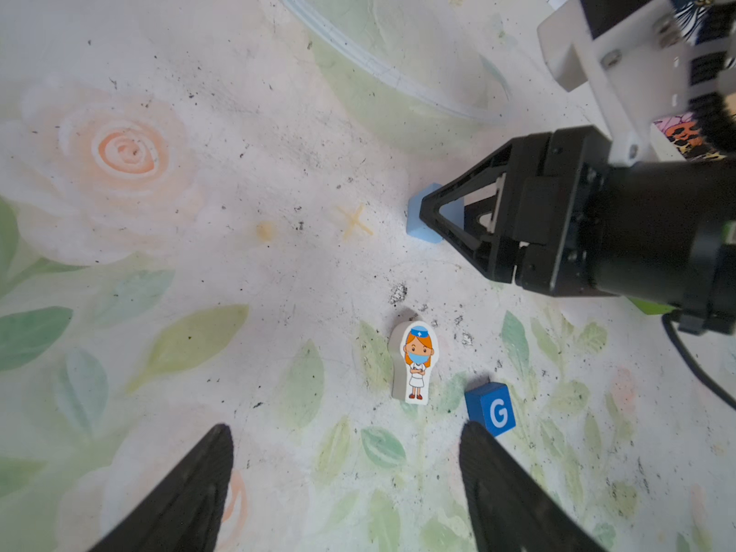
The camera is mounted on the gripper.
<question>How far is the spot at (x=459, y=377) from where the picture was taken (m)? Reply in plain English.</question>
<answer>Along the camera's viewing axis, the spot at (x=459, y=377) is 0.242 m out.</answer>
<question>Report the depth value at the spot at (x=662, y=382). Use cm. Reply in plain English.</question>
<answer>The spot at (x=662, y=382) appears at a camera distance of 38.0 cm.</answer>
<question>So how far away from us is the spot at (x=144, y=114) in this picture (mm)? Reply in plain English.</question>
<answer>Measured from the camera, the spot at (x=144, y=114) is 168 mm away.</answer>
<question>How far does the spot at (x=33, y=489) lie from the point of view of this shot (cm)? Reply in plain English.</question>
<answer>The spot at (x=33, y=489) has a depth from the camera of 12.5 cm.</answer>
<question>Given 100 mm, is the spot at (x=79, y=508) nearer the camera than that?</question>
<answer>No</answer>
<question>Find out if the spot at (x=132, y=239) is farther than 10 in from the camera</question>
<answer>No</answer>
